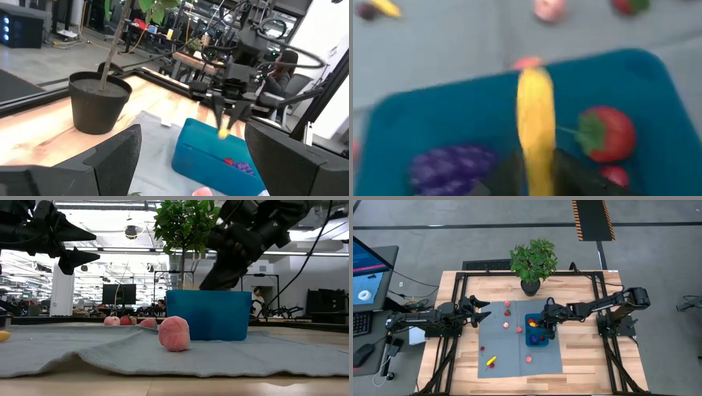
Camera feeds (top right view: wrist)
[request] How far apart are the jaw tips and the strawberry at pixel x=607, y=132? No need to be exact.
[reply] 7 centimetres.
